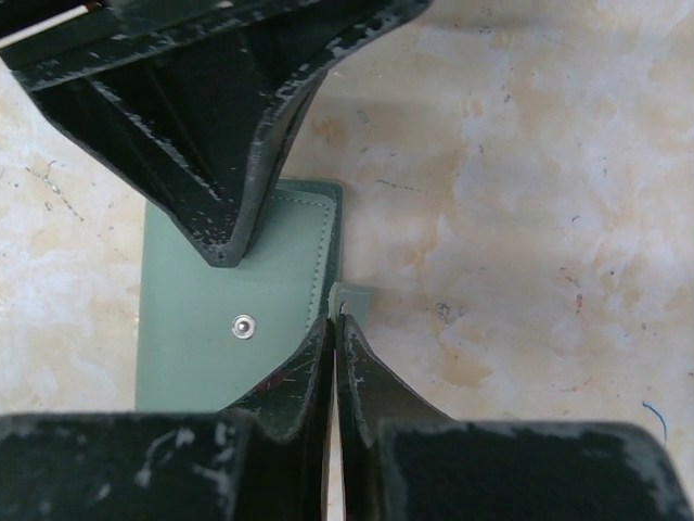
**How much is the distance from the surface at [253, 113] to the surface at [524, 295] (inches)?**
Around 5.3 in.

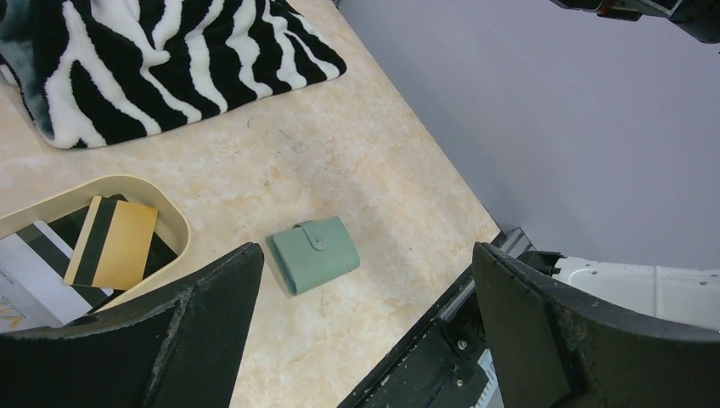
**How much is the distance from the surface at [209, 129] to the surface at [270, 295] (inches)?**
Around 8.9 in.

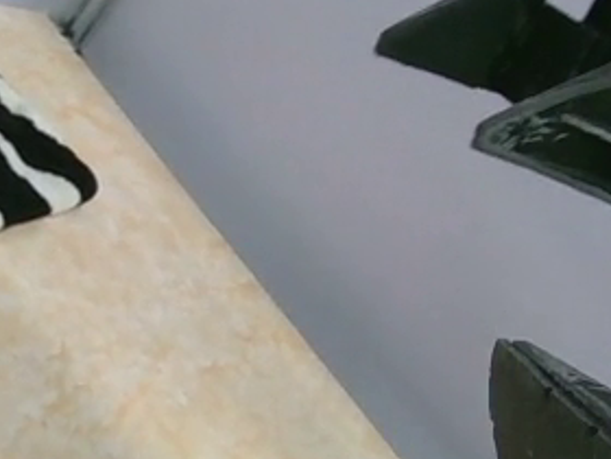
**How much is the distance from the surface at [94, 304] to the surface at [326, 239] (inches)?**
Around 11.9 in.

